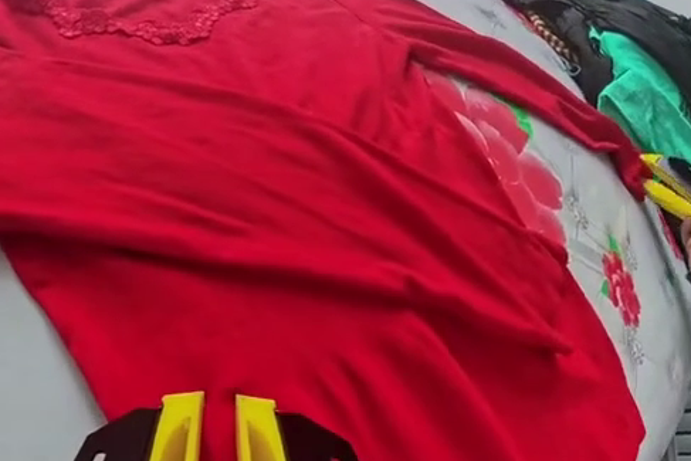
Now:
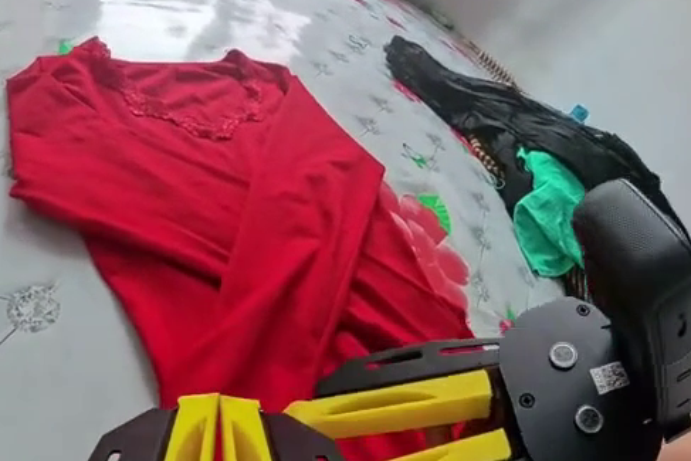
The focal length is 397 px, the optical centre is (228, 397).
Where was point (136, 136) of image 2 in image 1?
[67, 67]
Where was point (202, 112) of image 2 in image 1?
[165, 12]
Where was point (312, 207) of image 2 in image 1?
[341, 117]
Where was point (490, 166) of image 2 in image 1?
[559, 48]
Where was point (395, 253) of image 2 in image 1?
[465, 172]
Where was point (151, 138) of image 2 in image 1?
[88, 63]
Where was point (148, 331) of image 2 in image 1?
[96, 369]
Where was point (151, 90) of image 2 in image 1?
[89, 0]
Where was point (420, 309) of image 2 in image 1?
[507, 253]
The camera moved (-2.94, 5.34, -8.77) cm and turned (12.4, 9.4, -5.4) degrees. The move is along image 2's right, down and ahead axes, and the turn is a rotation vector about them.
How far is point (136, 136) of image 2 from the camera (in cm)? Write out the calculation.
Match in image 1: (67, 67)
Lens distortion: too large to triangulate
Depth by eye ≈ 27.3 cm
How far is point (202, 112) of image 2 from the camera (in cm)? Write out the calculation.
Match in image 1: (165, 12)
Lens distortion: too large to triangulate
Depth by eye ≈ 31.7 cm
